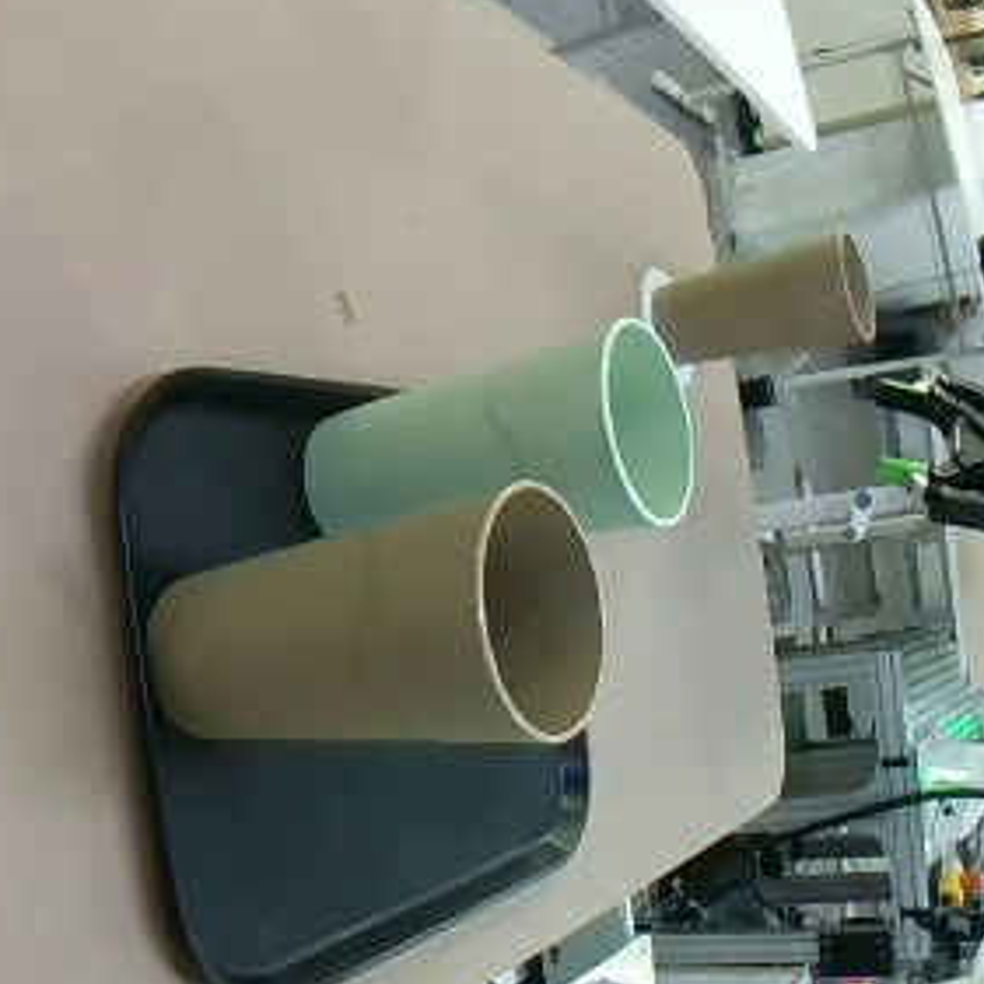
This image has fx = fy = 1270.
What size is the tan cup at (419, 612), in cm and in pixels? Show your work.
True size ≈ 16.7 cm
Edges: (155, 612), (600, 612)
Size in pixels = 600 - 155 = 445 px
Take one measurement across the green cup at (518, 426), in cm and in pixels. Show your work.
True size ≈ 16.7 cm
Edges: (316, 429), (690, 424)
Size in pixels = sqrt((690 - 316)^2 + (429 - 424)^2) = 374 px
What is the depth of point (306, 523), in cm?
56.7
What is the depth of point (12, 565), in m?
0.429
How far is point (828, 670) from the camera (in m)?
2.387
